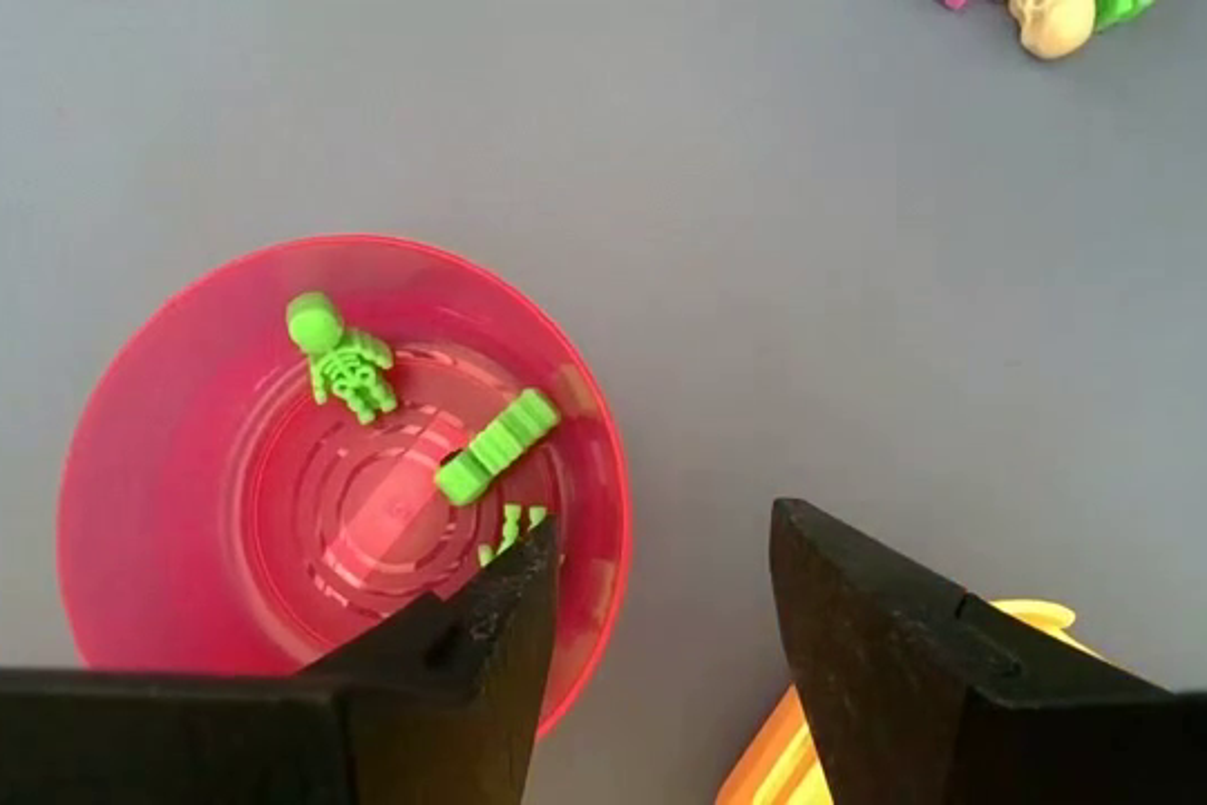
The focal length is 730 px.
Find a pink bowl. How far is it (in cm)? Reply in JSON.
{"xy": [150, 484], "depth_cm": 16.3}
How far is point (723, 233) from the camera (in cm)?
19.6
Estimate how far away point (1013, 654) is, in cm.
6.3
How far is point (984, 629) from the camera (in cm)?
6.7
